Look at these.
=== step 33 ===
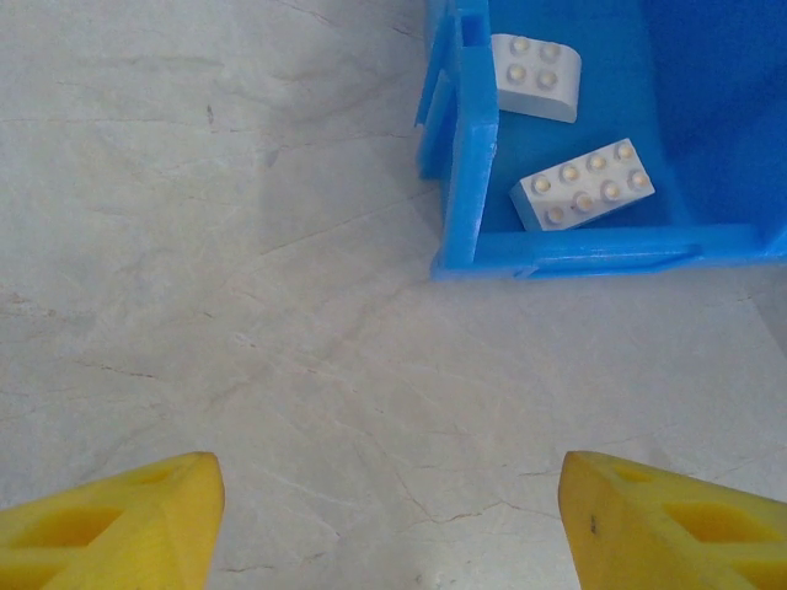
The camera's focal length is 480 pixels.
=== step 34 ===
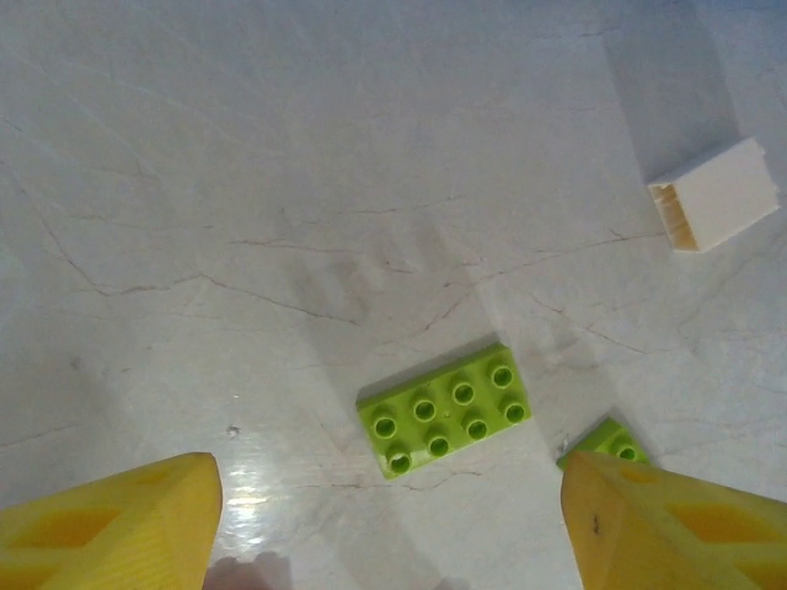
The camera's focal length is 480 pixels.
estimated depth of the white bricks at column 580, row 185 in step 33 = 241mm
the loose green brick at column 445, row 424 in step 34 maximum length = 64mm
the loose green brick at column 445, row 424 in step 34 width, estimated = 33mm
